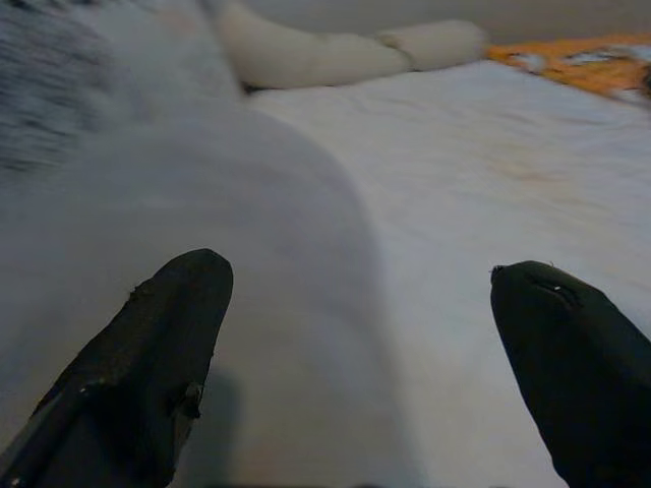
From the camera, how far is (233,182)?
242 millimetres

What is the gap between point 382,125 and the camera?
0.808 m

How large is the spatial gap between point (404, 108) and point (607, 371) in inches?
34.12

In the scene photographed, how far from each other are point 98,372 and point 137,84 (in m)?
0.411

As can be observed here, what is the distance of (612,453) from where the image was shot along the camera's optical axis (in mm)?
64

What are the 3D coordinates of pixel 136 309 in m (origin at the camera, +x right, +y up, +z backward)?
(-0.033, -0.011, -0.072)

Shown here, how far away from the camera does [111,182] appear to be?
0.198 meters

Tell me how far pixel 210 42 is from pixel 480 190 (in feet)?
1.946

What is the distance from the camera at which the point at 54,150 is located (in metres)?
0.280

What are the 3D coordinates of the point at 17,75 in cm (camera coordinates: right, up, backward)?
(-19.5, 10.7, -26.2)

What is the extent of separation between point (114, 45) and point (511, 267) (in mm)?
412

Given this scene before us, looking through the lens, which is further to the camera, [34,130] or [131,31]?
[131,31]

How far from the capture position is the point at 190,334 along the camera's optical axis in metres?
0.077

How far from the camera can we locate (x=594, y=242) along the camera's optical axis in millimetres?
451

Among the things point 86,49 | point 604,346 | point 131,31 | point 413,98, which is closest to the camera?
point 604,346

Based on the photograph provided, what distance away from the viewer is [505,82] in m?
0.942

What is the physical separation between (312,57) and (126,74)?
0.715 metres

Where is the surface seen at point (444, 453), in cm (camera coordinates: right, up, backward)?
(7.8, -14.0, -27.9)

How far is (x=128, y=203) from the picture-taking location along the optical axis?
0.191m

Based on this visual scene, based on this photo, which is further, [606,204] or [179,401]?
[606,204]

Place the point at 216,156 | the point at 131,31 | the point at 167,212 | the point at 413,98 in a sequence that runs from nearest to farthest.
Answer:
the point at 167,212 → the point at 216,156 → the point at 131,31 → the point at 413,98

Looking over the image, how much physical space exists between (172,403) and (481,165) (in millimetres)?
629
